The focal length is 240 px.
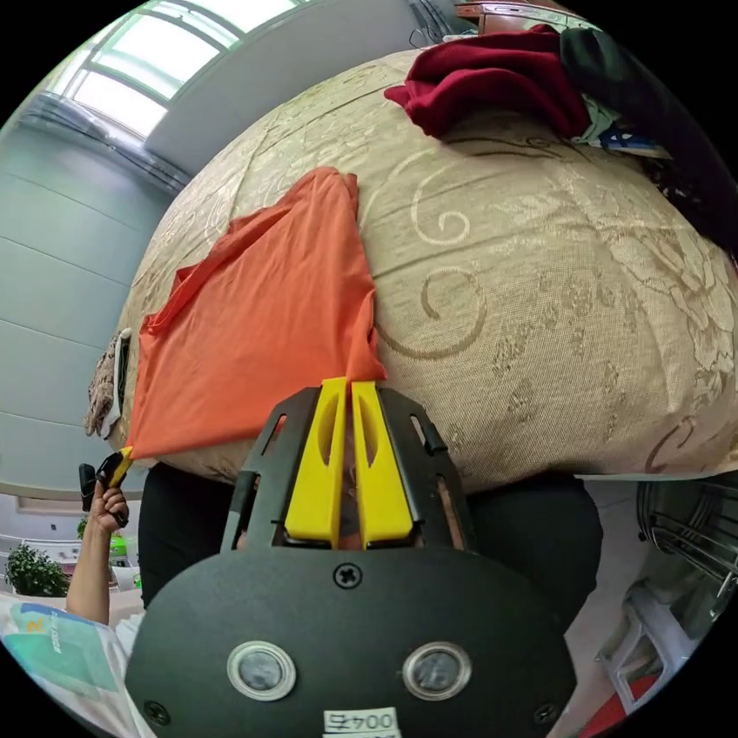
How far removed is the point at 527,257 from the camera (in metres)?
0.199

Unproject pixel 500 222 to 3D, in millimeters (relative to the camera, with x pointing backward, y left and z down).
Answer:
(-223, -148, -166)

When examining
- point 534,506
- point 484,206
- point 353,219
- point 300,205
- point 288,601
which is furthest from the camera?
point 300,205

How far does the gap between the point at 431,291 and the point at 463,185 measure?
7.00 inches

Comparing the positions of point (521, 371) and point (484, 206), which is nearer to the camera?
point (521, 371)

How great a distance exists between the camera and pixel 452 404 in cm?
20.2

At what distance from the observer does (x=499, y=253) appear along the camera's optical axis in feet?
0.703

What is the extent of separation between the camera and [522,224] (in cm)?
21.0

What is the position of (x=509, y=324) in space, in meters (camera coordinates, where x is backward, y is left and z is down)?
(-0.192, -0.123, -0.041)

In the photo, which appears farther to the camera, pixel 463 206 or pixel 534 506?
pixel 463 206

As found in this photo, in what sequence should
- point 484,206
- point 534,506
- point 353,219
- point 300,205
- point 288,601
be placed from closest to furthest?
point 288,601
point 534,506
point 484,206
point 353,219
point 300,205

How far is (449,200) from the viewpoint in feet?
0.859

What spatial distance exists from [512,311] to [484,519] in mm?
192

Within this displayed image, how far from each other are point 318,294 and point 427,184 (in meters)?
0.222

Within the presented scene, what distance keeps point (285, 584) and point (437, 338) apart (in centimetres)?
21.5

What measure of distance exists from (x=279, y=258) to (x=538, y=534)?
0.459 metres

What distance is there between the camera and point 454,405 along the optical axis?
201 millimetres

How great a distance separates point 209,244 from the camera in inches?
20.47

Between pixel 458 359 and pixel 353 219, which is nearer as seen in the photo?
pixel 458 359

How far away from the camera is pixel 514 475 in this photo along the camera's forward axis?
18.0cm

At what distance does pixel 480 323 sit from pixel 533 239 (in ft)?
0.385

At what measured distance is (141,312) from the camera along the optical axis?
0.738 m

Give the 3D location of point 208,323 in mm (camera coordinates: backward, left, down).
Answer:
(-379, 290, -89)
